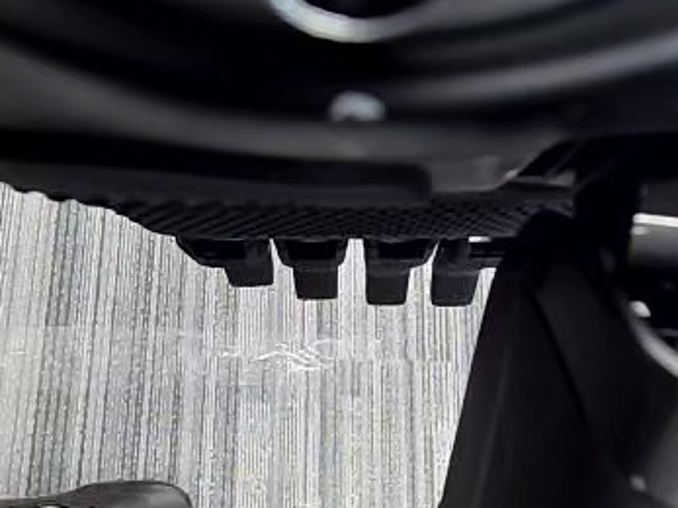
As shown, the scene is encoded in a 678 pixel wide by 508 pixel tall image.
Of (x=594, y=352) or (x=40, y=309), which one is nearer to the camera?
(x=594, y=352)

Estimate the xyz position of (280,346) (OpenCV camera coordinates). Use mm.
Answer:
(-60, 96, 587)

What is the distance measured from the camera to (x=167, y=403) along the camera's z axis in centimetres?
55.8

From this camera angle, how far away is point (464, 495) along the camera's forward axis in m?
0.059

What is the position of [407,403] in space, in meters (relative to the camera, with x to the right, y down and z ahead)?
(0.072, 0.161, 0.605)

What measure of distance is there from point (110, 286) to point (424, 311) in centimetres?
32.3

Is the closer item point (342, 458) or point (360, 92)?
point (360, 92)

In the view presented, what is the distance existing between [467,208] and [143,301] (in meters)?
0.553

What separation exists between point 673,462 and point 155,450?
57.4 centimetres

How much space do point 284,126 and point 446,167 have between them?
0.014 metres

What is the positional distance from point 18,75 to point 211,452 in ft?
1.806

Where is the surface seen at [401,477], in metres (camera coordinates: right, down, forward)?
(0.065, 0.236, 0.589)

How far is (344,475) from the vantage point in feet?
1.889

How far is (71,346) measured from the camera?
0.563m

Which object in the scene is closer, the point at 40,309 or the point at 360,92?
the point at 360,92

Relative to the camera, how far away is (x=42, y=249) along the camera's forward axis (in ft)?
1.917

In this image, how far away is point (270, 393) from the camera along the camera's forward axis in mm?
575

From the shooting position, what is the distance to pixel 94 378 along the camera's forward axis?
558 millimetres

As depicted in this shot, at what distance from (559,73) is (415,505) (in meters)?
0.611

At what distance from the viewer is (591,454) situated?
0.132 feet

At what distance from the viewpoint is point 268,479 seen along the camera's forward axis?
0.557 metres
